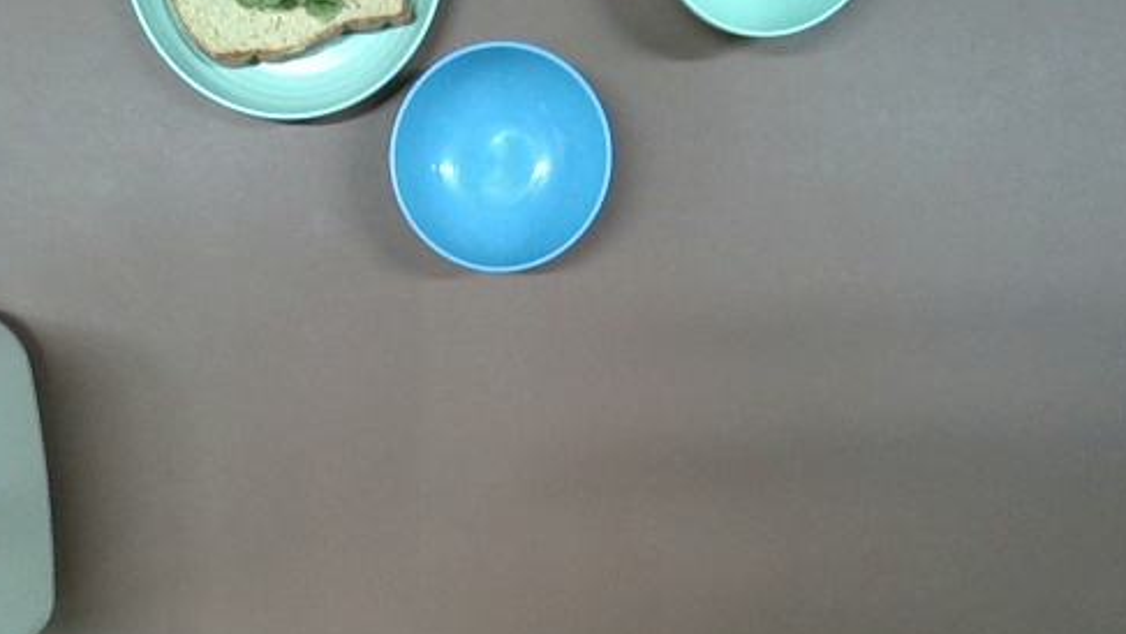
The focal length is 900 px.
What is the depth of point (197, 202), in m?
0.604
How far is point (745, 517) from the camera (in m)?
0.651
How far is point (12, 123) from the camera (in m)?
0.592
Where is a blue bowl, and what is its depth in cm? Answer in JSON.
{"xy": [502, 137], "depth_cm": 57.7}
